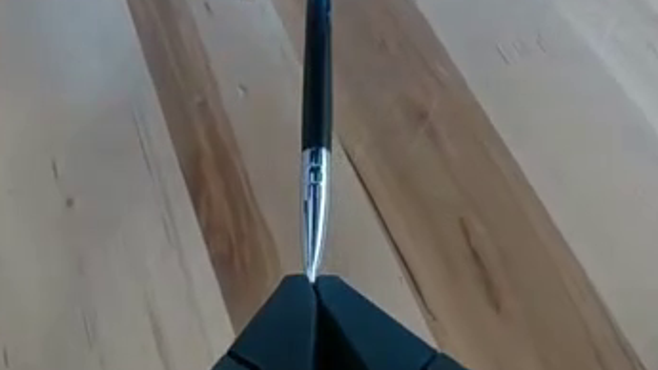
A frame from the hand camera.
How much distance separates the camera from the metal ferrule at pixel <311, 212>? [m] 0.133 meters
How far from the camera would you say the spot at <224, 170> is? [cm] 16.4 centimeters
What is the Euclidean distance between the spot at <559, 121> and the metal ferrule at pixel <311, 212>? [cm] 8.9 centimeters
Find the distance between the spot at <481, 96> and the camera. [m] 0.186 meters
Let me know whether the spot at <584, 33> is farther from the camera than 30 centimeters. No
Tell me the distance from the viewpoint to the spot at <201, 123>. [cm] 17.1 centimeters
